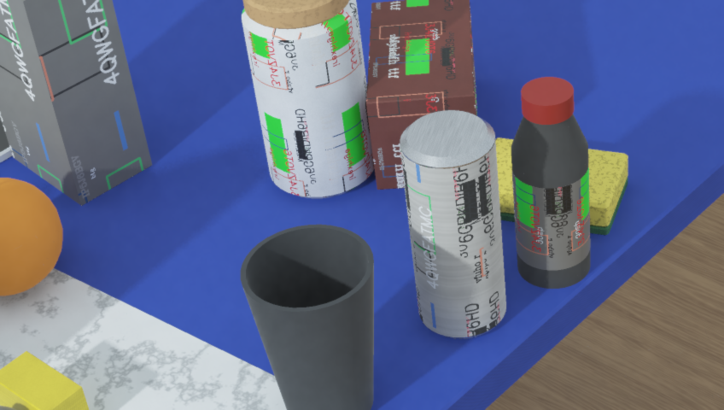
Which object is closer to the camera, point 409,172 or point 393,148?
point 409,172

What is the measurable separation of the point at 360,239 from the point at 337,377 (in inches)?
2.97

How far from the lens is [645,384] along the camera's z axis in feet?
5.877

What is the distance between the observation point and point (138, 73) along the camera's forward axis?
1149 millimetres

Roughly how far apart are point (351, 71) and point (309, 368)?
239mm

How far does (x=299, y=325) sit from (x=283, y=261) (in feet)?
0.205

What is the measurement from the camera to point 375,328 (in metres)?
0.882

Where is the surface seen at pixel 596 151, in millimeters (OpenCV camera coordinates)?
(155, -35, 959)

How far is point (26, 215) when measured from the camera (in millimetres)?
910

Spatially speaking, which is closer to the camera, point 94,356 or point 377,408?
point 377,408

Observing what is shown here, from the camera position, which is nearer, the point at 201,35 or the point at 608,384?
the point at 201,35

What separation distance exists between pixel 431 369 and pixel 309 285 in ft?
0.298

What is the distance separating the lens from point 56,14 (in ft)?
3.076

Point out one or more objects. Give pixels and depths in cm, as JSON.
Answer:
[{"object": "can", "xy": [454, 222], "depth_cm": 80.8}, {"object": "box", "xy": [415, 73], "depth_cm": 97.2}]

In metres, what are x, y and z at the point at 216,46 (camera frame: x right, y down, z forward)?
(-0.117, -0.127, 1.169)

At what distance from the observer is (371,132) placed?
96.4 centimetres

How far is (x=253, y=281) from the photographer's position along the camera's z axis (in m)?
0.789

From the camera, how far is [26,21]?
92.9cm
